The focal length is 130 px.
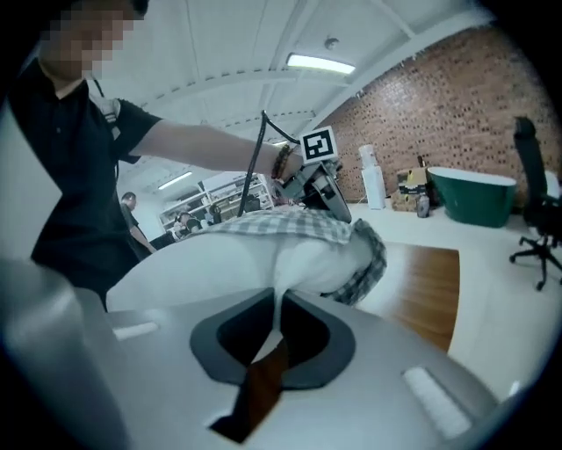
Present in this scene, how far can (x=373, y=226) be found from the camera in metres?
1.995

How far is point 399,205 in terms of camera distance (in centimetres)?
180.7

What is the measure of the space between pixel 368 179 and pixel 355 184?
2.592 ft

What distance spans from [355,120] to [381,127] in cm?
63.9

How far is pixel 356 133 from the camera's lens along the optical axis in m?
2.359

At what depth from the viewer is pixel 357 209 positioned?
3.058 metres

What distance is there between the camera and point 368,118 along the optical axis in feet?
6.373

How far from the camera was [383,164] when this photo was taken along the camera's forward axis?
2.144m

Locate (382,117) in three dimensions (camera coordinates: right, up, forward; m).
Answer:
(1.861, 1.890, 1.697)

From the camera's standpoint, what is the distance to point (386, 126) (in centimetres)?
171.5

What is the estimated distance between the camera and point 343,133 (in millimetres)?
2642

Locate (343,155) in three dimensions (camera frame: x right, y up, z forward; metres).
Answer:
(1.582, 1.642, 2.940)

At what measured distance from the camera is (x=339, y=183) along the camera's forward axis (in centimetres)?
347.8

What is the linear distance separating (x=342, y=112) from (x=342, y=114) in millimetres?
61

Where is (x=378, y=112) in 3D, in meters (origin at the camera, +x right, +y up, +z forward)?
(1.808, 2.000, 1.721)
